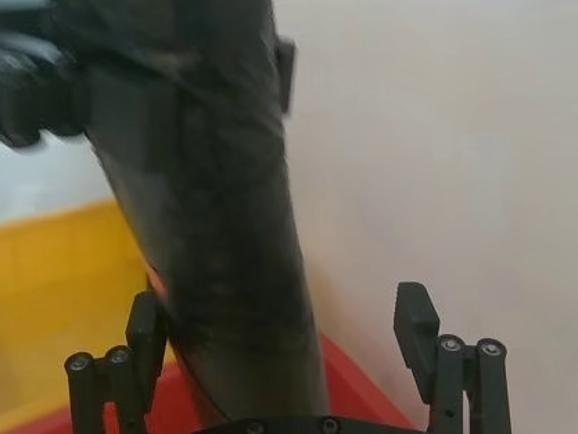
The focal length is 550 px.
> I'd like the distance from the camera to the surface at x=359, y=409. Use meters. Leave out the unit.
0.349
> What's the z-distance of the surface at x=341, y=225 from the camera? Use meters. Leave out the unit.
0.434
> Tell me whether the surface at x=268, y=322 is closer to the camera than the surface at x=252, y=114. (Y/N)
N
> please estimate depth for the surface at x=319, y=142
Use meters. Leave out the unit.
0.444
> What's the depth of the surface at x=280, y=334 in this frame? Use meters. Leave out the unit.
0.161
